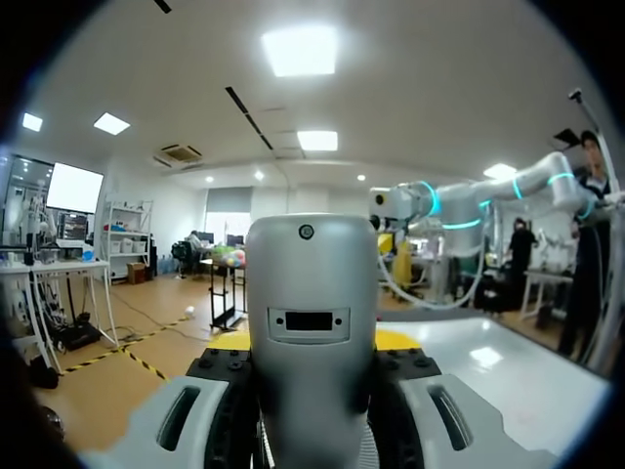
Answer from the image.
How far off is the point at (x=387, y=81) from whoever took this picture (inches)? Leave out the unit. 61.8
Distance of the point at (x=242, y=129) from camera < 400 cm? yes
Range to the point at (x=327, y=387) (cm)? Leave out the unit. 6.4
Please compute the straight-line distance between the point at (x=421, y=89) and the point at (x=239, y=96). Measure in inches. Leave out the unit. 80.2
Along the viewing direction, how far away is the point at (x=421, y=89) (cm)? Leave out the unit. 155.6
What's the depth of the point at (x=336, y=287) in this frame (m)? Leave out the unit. 0.067
